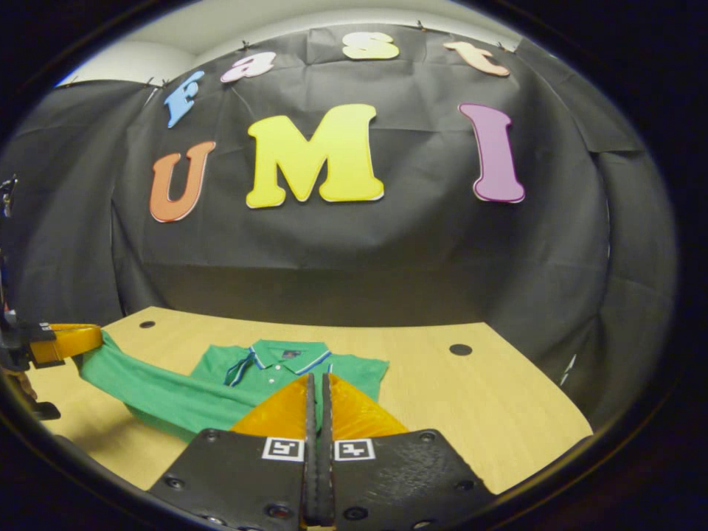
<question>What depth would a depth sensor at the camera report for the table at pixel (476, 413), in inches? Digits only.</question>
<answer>10.4</answer>
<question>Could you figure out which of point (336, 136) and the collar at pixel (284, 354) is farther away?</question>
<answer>point (336, 136)</answer>
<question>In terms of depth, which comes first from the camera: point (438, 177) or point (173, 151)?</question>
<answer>point (438, 177)</answer>
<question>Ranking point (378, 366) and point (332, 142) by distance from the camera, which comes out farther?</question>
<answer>point (332, 142)</answer>
